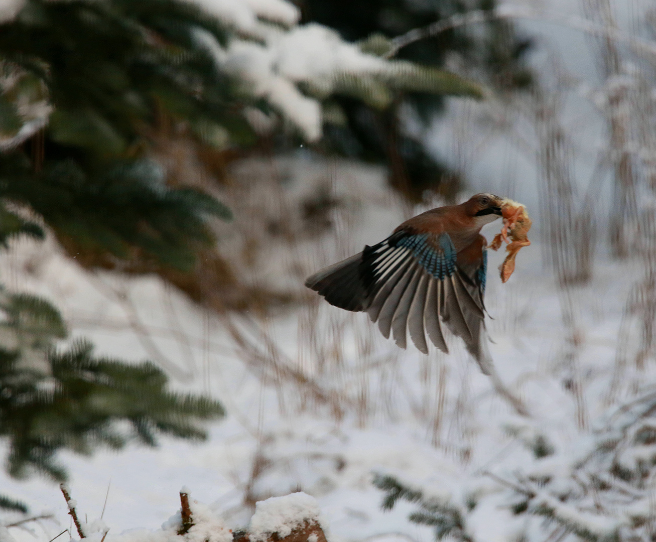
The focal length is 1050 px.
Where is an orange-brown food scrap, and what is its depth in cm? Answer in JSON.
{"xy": [514, 233], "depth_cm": 129.5}
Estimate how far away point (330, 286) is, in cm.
134.8
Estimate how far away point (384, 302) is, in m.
1.411
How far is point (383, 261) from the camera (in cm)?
142.7
